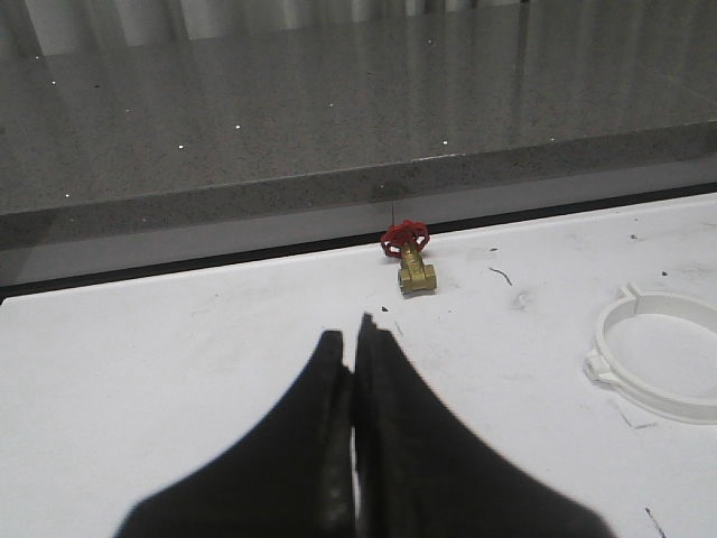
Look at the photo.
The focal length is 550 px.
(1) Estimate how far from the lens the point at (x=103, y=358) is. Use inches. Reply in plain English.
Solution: It's about 20 inches away.
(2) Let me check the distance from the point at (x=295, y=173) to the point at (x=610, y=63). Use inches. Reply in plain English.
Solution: I get 19 inches.
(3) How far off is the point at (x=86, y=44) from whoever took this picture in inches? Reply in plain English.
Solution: Approximately 42 inches.
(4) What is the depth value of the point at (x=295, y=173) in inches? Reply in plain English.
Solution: About 22 inches.
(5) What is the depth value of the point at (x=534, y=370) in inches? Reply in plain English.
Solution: Approximately 18 inches.
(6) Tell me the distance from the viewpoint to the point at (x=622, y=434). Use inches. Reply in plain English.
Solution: Close to 15 inches.
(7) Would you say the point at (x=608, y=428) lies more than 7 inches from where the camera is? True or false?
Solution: True.
